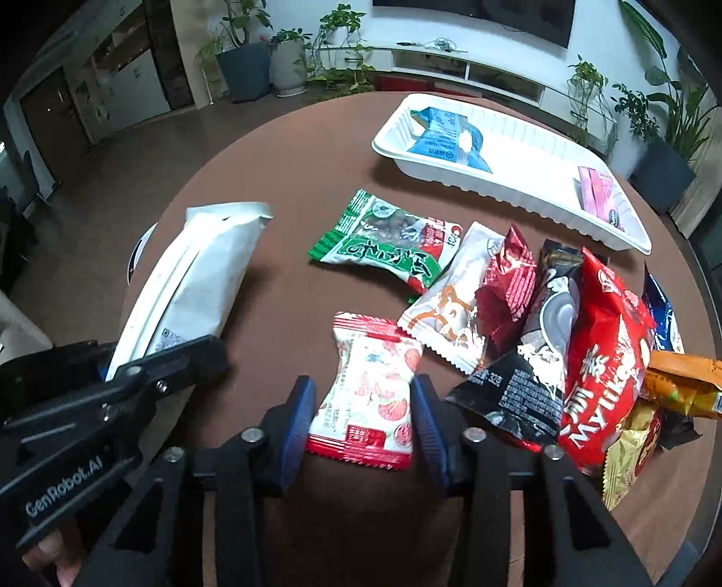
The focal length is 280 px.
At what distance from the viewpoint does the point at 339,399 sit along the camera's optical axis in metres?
0.121

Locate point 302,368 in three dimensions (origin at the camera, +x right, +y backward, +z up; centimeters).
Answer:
(-3.0, -14.0, -3.1)

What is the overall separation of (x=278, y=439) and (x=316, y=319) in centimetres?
8.8

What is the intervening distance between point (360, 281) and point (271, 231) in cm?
7.9

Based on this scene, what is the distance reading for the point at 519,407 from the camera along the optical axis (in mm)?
97

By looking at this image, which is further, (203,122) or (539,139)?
(203,122)

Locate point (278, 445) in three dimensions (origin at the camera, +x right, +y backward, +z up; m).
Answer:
(-0.024, -0.071, -0.040)

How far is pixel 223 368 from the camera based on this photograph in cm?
12.6

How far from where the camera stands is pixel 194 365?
11.1 cm

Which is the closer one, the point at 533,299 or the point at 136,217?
the point at 533,299

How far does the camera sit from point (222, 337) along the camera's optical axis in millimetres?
150

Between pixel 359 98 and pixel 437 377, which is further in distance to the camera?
pixel 359 98

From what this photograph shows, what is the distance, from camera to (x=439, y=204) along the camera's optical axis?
207 mm

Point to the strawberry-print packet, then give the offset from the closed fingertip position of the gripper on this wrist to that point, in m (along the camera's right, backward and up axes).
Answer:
[370, 389], offset (0.004, 0.005, 0.000)

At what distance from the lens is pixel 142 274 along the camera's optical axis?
0.562ft

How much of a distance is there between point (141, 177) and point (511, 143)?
2.192 metres

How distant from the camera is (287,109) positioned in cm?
157.0

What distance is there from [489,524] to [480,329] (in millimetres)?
117
